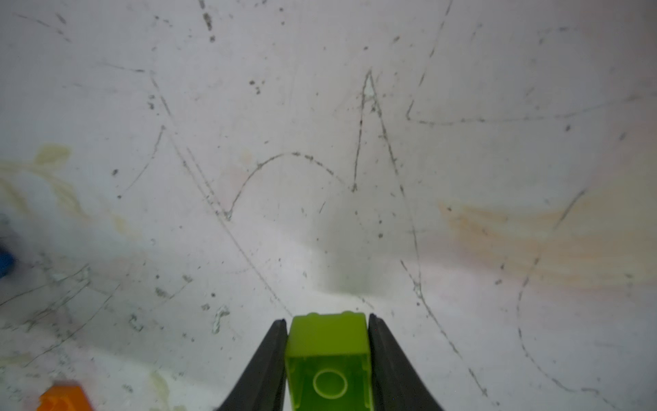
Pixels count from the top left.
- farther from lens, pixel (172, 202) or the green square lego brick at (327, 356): Pixel (172, 202).
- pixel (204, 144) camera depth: 120 millimetres.
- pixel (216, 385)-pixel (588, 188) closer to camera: Pixel (588, 188).
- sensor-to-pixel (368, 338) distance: 84 millimetres.
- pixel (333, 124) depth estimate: 108 millimetres.
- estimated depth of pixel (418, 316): 126 millimetres.
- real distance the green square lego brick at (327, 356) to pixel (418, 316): 67 millimetres.
